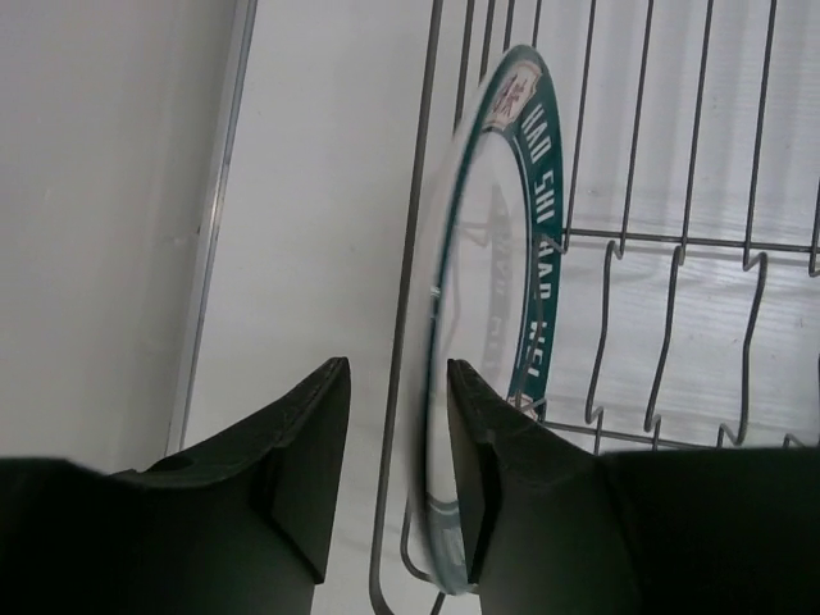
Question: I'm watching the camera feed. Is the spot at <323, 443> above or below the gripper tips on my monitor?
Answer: In the camera image, the spot at <323, 443> is below the gripper tips.

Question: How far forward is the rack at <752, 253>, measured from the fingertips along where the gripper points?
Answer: 120 mm in the pointing direction.

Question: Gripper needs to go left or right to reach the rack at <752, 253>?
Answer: Right!

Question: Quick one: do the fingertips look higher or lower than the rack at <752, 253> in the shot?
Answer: The fingertips are lower in the shot.

